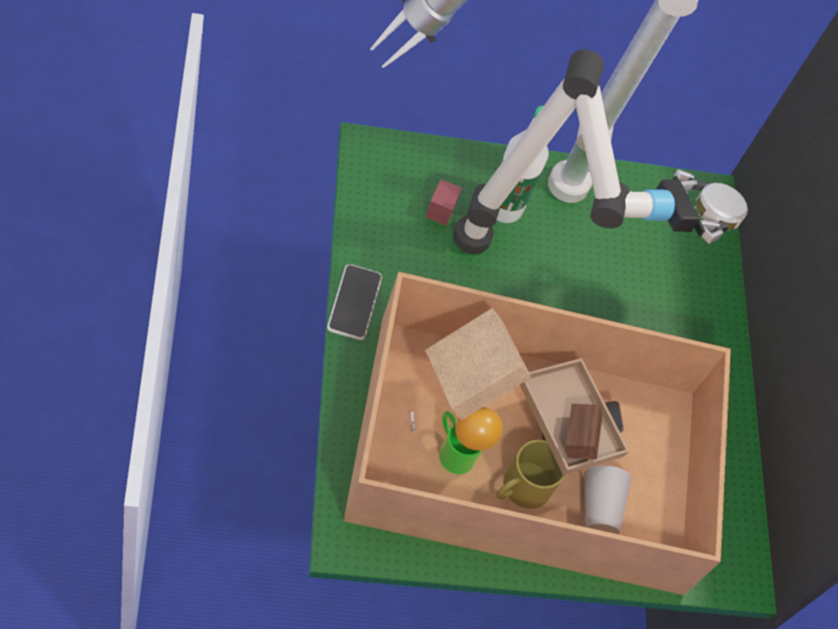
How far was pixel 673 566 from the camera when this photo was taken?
2.383m

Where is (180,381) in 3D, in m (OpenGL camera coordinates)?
(-0.536, -0.150, -3.240)

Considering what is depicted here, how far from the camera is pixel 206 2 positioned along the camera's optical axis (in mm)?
3782

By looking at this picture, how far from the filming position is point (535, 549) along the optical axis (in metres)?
2.408

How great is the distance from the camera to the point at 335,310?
2.617m

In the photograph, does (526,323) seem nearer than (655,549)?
No

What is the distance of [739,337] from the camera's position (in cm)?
276.3

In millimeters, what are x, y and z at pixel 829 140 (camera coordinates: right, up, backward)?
(712, 302, -2505)

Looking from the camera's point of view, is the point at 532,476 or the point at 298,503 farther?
the point at 298,503

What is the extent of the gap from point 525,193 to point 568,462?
547 mm

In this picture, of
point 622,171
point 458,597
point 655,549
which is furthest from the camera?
point 458,597

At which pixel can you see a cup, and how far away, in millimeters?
(606, 497), 2457 millimeters

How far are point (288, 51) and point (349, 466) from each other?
159.7cm

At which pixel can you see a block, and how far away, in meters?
(443, 202), 2.719 meters

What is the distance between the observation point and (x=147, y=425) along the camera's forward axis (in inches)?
86.15

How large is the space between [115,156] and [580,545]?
1690 millimetres

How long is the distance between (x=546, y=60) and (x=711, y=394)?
158.6cm

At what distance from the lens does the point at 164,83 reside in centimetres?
363.0

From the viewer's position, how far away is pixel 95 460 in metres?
3.112
